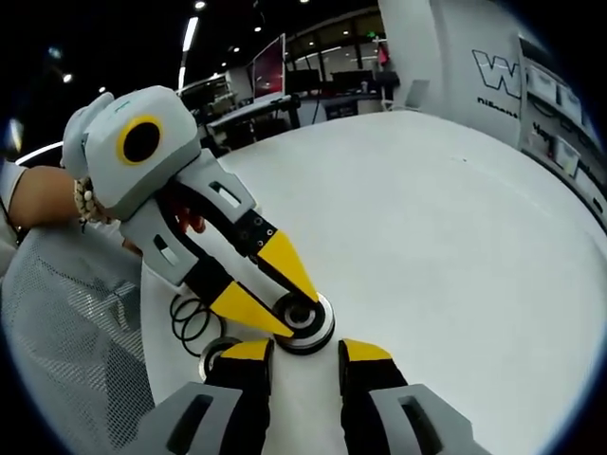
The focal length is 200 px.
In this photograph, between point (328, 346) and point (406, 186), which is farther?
point (406, 186)

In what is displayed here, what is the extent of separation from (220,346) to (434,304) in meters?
0.16

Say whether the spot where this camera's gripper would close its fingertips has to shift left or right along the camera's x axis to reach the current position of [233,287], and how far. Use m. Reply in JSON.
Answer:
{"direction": "left", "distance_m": 0.043}

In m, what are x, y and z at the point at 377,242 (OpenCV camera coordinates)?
(0.067, 0.000, 0.182)

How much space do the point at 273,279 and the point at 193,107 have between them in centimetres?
404.4

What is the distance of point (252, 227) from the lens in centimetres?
11.8

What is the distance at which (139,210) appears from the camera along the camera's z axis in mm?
90

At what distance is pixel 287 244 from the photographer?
0.12m

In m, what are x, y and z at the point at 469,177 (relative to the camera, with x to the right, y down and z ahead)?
(0.285, -0.114, 0.251)

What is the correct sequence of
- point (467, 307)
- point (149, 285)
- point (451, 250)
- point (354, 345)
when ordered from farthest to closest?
point (149, 285) → point (451, 250) → point (467, 307) → point (354, 345)

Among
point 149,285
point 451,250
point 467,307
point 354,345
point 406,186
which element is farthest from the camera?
point 406,186

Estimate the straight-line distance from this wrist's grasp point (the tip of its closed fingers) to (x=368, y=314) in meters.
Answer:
0.04

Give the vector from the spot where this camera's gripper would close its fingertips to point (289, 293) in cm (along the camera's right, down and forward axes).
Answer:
(-1.5, -2.7, 0.8)

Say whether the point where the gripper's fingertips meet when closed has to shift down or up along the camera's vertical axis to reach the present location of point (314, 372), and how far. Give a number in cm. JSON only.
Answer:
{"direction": "down", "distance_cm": 2.2}

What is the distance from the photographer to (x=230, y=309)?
0.326 feet

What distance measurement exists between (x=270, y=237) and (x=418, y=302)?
0.12 m

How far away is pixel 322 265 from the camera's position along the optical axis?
0.17m

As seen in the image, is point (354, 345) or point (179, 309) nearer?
point (354, 345)

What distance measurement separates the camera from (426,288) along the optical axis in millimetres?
137

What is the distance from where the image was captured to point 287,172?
324 mm

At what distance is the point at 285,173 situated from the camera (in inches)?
12.71

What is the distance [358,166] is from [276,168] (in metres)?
0.15

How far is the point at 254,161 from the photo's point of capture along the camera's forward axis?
0.40 meters

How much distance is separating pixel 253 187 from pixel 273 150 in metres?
0.19

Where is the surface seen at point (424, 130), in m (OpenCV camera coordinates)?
(0.375, -0.356, 0.480)

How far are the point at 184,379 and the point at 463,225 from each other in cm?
31.2

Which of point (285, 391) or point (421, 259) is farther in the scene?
point (421, 259)
